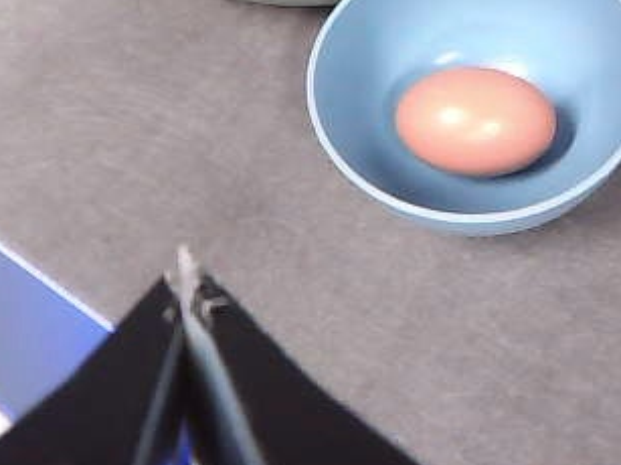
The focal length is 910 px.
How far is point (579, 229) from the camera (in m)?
0.349
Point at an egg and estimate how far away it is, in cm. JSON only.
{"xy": [474, 122], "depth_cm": 34.5}
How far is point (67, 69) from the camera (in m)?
0.466
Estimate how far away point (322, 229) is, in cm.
38.1
